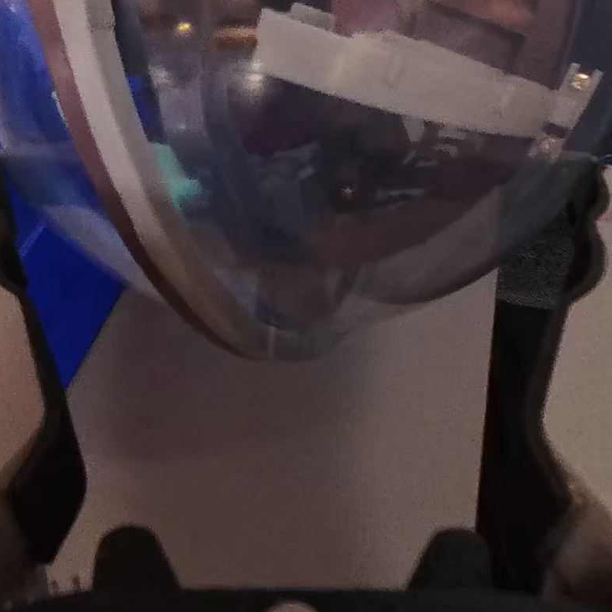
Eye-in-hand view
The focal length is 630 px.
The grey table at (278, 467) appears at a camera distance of 329 millimetres.
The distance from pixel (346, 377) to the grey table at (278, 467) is 57 millimetres.
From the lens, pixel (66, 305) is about 341 millimetres away.
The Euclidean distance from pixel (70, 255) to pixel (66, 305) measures 28 millimetres.
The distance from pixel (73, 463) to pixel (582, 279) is 76 millimetres.
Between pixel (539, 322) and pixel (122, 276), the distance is 350 millimetres.
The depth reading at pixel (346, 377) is 348 millimetres.
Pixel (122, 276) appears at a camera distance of 116 millimetres.
